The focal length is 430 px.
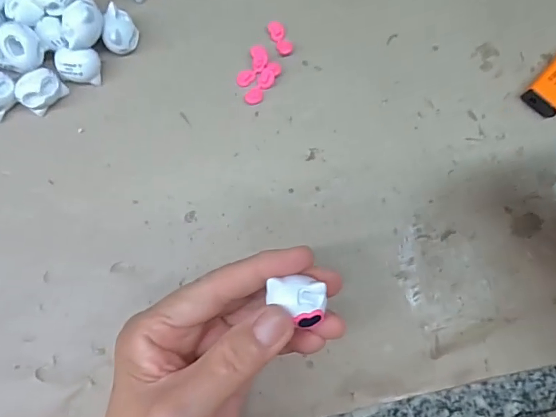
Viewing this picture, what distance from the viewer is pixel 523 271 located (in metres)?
0.254

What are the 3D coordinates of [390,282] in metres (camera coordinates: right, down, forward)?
(0.066, 0.043, 0.253)

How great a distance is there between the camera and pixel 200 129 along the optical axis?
26.5cm

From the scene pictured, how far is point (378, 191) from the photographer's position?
0.258m

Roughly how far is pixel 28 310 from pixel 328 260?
0.176 meters

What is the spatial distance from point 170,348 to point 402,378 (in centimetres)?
13.5

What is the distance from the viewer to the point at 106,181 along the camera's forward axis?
258 millimetres

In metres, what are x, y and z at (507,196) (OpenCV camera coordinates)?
(0.140, -0.008, 0.263)

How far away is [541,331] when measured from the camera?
0.810ft

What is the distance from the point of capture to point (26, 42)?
24.3 centimetres

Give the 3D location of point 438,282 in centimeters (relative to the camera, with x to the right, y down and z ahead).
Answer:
(9.4, 4.4, 25.3)

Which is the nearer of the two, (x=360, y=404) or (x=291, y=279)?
(x=291, y=279)

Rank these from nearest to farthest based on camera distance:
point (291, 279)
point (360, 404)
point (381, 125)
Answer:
1. point (291, 279)
2. point (360, 404)
3. point (381, 125)

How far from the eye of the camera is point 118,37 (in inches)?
10.21

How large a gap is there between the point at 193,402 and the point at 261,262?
0.196 ft

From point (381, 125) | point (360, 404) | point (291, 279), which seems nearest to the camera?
point (291, 279)

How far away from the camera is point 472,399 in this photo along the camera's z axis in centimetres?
24.8

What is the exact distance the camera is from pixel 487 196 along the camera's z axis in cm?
26.2

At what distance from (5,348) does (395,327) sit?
22.2cm

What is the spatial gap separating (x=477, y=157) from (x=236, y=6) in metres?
0.181

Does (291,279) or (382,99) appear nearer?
(291,279)

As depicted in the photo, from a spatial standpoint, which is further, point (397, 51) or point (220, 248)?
point (397, 51)

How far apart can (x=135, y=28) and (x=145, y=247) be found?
0.451 feet
